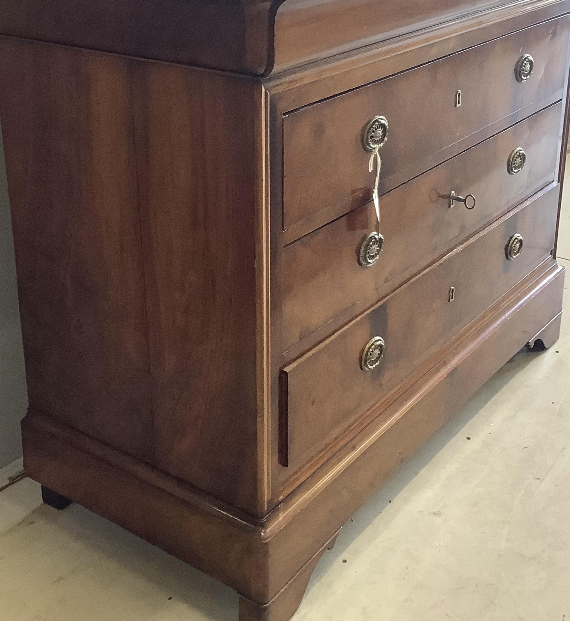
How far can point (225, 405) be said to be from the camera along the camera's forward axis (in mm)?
1178

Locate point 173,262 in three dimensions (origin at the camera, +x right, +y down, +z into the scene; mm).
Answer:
(-149, -65, 1142)

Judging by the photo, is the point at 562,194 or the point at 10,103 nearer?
the point at 10,103

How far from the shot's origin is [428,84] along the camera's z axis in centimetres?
131

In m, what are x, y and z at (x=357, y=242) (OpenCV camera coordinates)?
(0.11, -0.10, 1.25)

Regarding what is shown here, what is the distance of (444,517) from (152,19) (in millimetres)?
999

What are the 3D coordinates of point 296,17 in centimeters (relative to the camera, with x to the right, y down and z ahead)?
(1, -34, 97)

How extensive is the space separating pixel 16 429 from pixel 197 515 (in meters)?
0.54

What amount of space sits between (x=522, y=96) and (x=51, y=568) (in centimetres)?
121

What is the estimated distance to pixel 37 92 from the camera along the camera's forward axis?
1185mm

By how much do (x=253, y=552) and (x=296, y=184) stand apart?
52cm

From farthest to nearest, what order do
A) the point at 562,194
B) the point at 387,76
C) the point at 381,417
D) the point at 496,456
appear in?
the point at 562,194 → the point at 496,456 → the point at 381,417 → the point at 387,76

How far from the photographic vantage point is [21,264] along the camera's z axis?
135cm

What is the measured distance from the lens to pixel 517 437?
1762mm

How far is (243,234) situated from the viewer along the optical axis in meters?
1.05

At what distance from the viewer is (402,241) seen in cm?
137

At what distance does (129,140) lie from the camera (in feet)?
3.63

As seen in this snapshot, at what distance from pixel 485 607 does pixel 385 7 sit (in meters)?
0.91

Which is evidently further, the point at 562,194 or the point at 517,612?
the point at 562,194

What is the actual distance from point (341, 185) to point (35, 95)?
45cm

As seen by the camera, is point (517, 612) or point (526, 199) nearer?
point (517, 612)

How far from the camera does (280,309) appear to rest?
1123 mm

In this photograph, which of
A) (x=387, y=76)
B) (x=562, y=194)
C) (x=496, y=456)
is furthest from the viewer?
(x=562, y=194)
